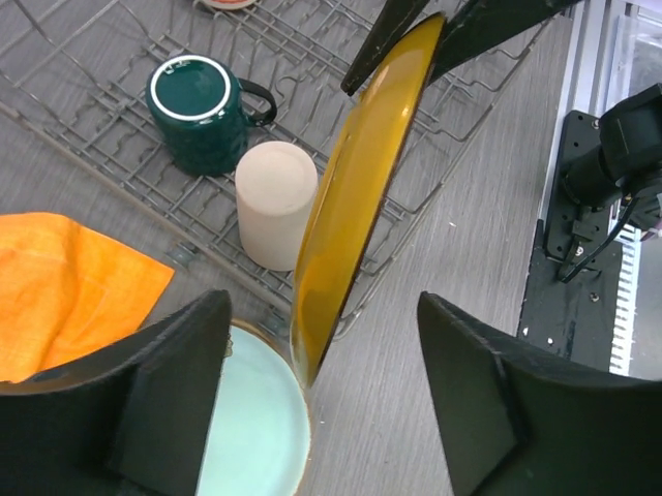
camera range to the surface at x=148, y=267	40.5 cm
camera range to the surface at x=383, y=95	11.1 cm
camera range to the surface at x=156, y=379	8.5 cm
